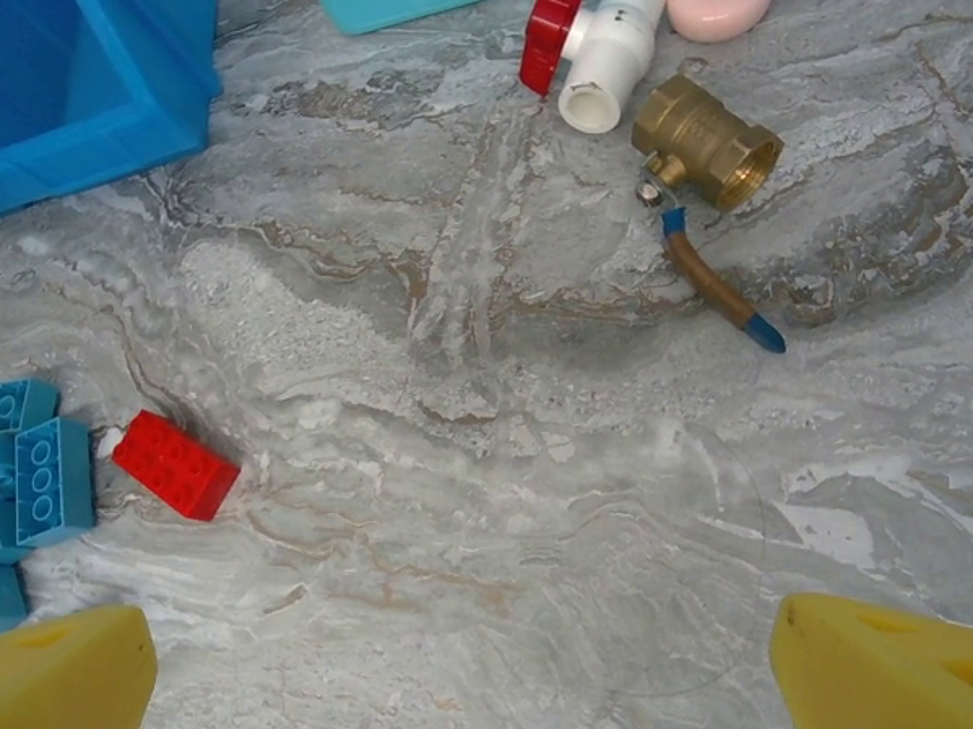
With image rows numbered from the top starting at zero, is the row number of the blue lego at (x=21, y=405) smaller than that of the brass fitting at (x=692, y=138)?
no
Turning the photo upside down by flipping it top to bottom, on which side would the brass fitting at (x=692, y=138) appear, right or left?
right
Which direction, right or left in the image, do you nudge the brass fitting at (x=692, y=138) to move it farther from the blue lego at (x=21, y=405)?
right
